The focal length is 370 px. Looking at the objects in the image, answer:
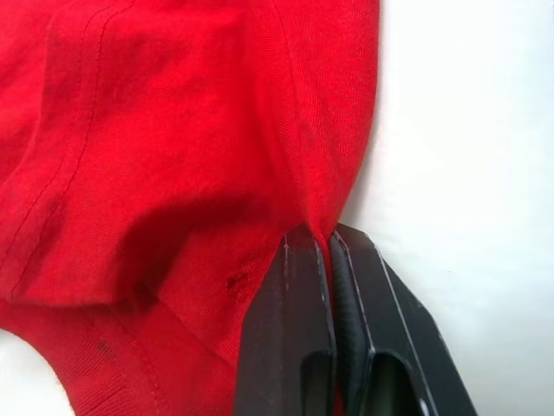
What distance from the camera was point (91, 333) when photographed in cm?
9.9

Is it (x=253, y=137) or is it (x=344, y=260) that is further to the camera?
(x=253, y=137)

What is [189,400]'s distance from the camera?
8.9cm

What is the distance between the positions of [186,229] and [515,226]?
81 millimetres

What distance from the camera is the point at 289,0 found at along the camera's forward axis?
111 millimetres

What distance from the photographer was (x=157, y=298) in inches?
3.94

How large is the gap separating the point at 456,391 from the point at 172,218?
73mm

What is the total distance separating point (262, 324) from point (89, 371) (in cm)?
6.1

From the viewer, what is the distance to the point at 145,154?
10.2 cm

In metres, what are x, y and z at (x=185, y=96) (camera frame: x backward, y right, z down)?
(-0.111, -0.027, -0.033)

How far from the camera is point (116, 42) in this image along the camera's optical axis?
0.115 metres

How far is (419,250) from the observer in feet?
0.300

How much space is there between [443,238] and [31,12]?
6.41 inches

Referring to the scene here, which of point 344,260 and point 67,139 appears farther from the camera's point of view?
point 67,139

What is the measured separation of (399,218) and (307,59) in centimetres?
4.9

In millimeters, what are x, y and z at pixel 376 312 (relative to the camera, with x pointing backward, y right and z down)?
(-63, 17, 18)

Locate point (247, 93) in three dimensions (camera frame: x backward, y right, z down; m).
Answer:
(-0.108, -0.009, -0.033)

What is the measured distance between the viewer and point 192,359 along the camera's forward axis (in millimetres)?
93

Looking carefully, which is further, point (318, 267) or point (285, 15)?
point (285, 15)

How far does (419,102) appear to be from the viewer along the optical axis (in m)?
0.102

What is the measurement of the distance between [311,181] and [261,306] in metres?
0.033
